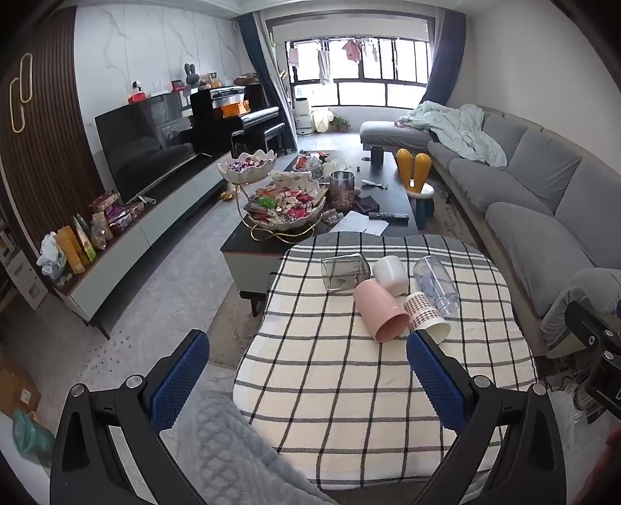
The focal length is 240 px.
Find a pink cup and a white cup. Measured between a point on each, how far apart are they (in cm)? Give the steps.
Pink cup: at (384, 318), depth: about 36.8 cm
White cup: at (389, 272), depth: about 45.8 cm
Difference in the image plane: about 8.0 cm
Depth difference = 45.8 - 36.8 = 9.0 cm
Total distance = sqrt(difference in the image plane^2 + depth difference^2) = sqrt(8.0^2 + 9.0^2) = 12.0 cm
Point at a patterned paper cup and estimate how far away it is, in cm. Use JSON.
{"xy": [423, 314], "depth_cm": 37.2}
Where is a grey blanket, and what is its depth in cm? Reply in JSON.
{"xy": [223, 456], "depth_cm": 24.4}
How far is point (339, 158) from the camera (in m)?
1.502
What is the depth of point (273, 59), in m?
2.456
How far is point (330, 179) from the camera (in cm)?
88.7
